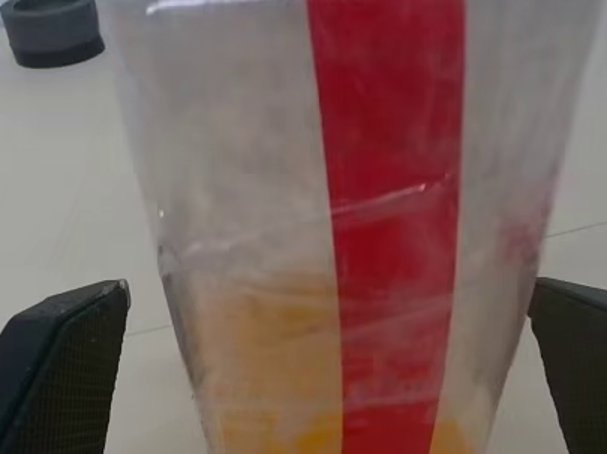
[INFO] distance from camera to the point at (561,348): 83 mm
[INFO] d(the point at (36,72), the point at (195,361)): 378 mm
[INFO] the point at (36,72) distance from lens: 386 mm
[INFO] the point at (430,448) camera range: 73 mm
[INFO] the point at (561,348) / the point at (346,435) distance: 35 mm
[INFO] the point at (591,294) ↔ the point at (430,448) distance: 30 mm
[INFO] distance from camera to the point at (195,361): 66 mm
